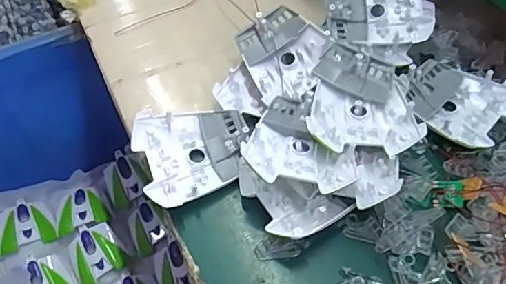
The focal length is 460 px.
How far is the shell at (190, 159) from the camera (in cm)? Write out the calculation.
Opposite edges: (130, 138), (247, 137)
True size ≈ 11.3 cm
Apparent size = √((247 - 130)² + (138 - 137)²) = 117 px
Distance from the camera = focal length × true size / apparent size = 460 × 11.3 / 117 = 44.4 cm
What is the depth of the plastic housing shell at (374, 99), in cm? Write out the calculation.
Opposite edges: (306, 124), (426, 124)
True size ≈ 11.4 cm
Apparent size = 426 - 306 = 120 px
Distance from the camera = focal length × true size / apparent size = 460 × 11.4 / 120 = 43.7 cm
